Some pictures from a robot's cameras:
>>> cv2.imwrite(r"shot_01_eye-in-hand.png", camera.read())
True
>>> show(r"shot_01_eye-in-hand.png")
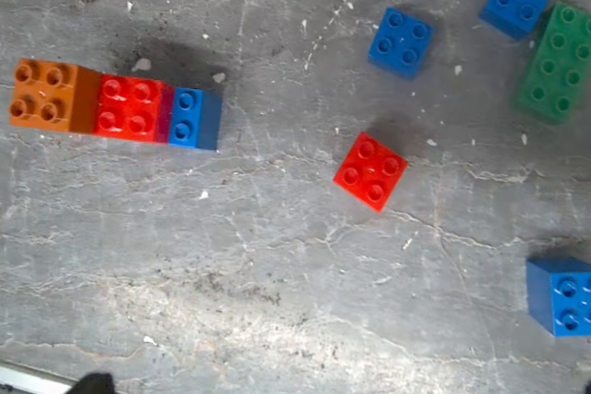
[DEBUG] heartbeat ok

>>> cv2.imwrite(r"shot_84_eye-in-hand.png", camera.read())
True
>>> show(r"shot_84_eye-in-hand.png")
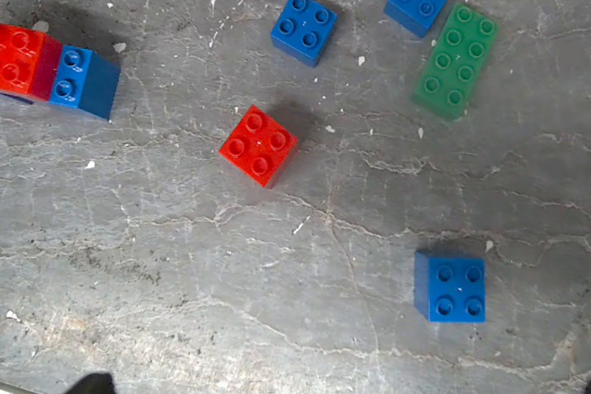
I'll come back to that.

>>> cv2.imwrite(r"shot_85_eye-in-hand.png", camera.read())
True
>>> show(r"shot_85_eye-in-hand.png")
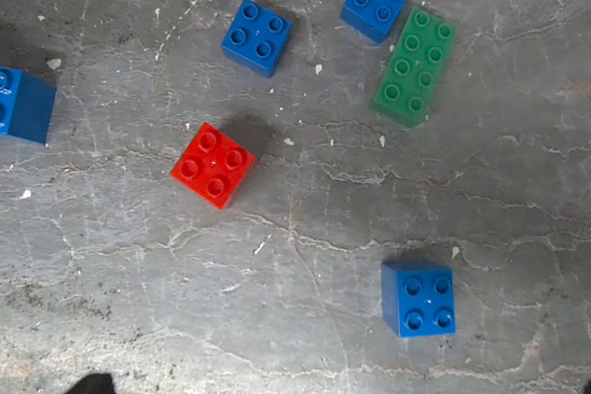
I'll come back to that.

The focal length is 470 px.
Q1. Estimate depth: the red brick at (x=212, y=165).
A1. ~24.9 centimetres

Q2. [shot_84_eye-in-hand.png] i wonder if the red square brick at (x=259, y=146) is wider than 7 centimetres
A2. no

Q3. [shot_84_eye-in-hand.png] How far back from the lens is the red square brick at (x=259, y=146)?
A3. ~26.4 centimetres

